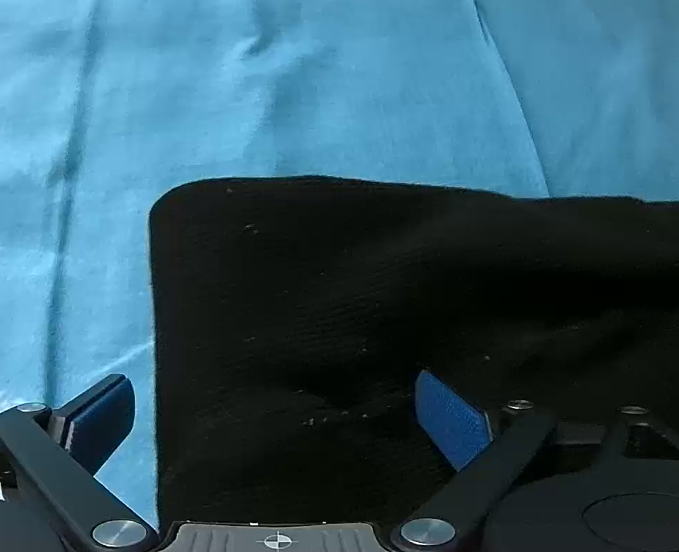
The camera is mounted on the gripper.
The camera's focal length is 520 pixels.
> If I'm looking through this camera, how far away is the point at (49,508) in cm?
6.6 centimetres.
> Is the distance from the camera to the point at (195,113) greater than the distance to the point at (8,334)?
yes
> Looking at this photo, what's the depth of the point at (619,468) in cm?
7.5 centimetres.
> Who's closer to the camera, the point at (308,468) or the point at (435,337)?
The point at (308,468) is the nearer one.
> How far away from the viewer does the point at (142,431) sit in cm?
About 17.2 centimetres.
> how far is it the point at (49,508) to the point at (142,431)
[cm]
Around 11.1 centimetres, point to point.
